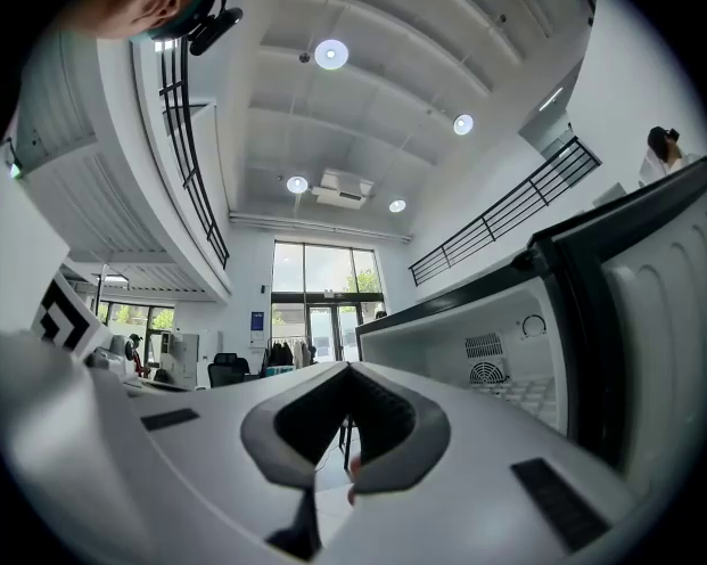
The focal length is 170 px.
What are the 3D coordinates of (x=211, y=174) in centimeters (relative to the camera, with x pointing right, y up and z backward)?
(-259.6, 195.6, -225.3)

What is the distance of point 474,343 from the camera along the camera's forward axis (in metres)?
0.337

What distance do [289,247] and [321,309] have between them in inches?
73.69

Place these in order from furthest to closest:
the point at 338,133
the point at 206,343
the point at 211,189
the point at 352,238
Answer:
the point at 352,238
the point at 338,133
the point at 206,343
the point at 211,189

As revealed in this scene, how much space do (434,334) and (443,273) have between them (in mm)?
4561

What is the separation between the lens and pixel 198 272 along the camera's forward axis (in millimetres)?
2020

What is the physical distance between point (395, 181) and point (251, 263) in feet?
14.573

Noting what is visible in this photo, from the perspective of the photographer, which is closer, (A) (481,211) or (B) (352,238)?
(A) (481,211)

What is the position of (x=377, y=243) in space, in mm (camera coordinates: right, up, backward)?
(764, 1253, -5353)

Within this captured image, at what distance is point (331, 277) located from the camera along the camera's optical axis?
182.34 inches

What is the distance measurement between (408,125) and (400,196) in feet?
6.850

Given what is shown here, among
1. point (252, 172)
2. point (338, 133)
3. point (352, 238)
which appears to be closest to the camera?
point (338, 133)

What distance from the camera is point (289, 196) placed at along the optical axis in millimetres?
4299

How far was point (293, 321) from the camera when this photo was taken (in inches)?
150.81

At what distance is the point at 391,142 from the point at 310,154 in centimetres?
196.9

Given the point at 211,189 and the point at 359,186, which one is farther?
the point at 359,186

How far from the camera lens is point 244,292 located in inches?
137.88

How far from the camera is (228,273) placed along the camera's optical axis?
3.474 meters

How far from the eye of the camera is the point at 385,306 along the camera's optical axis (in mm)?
4806

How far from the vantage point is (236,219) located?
3.720 metres

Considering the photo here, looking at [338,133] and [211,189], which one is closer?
[211,189]

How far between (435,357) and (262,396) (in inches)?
19.20

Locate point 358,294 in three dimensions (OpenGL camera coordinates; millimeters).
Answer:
(126, -331, -4728)
